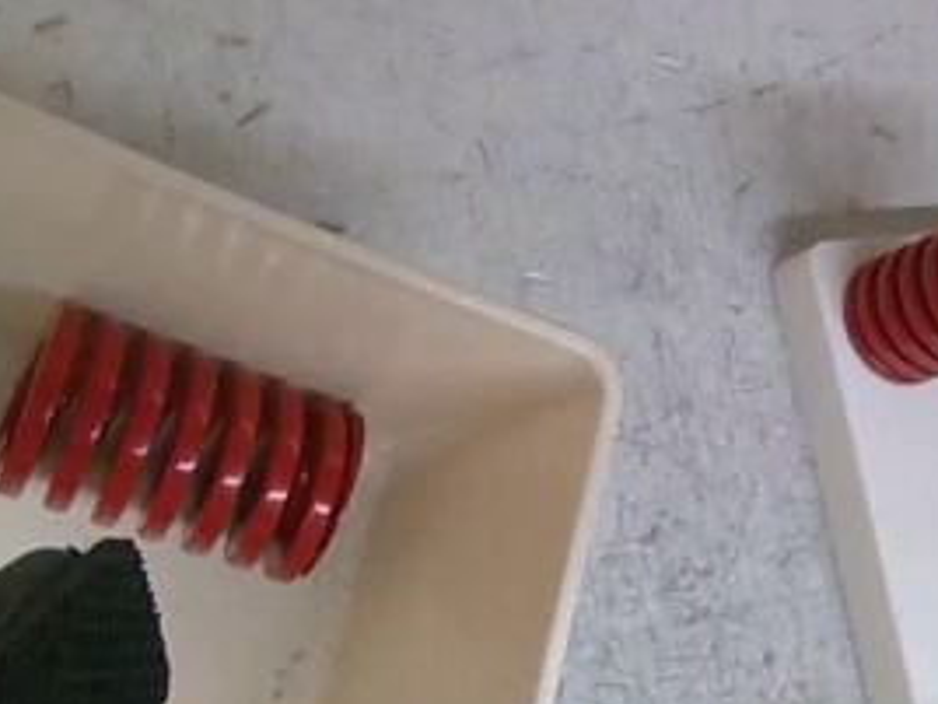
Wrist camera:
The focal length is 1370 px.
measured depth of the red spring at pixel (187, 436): 20.4 cm.
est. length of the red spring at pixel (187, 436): 5.0 cm.
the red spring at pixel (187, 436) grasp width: 2.8 cm.
